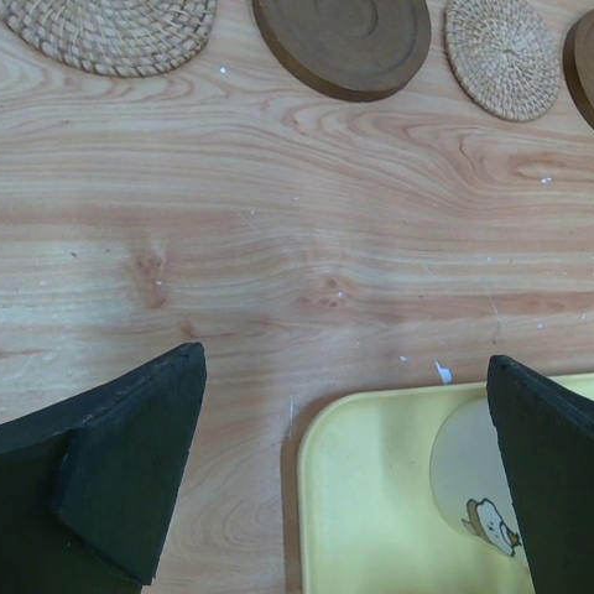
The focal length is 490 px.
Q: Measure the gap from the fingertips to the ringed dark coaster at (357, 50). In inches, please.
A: 8.2 in
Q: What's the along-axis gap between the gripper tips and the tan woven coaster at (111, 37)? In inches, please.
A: 6.4 in
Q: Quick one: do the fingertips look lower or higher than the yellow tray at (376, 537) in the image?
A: higher
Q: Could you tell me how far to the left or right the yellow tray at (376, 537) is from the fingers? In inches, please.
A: right 0.7 in
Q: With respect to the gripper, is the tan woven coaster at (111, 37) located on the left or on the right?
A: left
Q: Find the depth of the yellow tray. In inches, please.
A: 9.8 in
